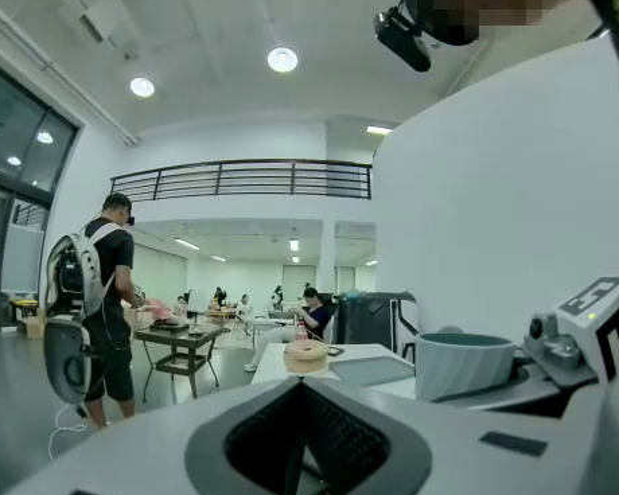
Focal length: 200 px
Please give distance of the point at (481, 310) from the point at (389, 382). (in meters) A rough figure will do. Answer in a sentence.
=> The distance separating the point at (481, 310) and the point at (389, 382) is roughly 1.17 meters.
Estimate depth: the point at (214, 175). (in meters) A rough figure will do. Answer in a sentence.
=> The point at (214, 175) has a depth from the camera of 3.95 meters.
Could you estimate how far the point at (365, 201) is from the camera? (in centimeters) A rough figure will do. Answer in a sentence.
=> The estimated depth of the point at (365, 201) from the camera is 375 centimeters.
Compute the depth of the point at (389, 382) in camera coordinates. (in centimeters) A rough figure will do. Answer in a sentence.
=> From the viewpoint of this photo, the point at (389, 382) is 62 centimeters away.
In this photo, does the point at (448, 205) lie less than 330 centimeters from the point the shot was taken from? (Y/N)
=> Y
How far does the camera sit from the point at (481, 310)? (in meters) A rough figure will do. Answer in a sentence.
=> The point at (481, 310) has a depth from the camera of 1.23 meters.
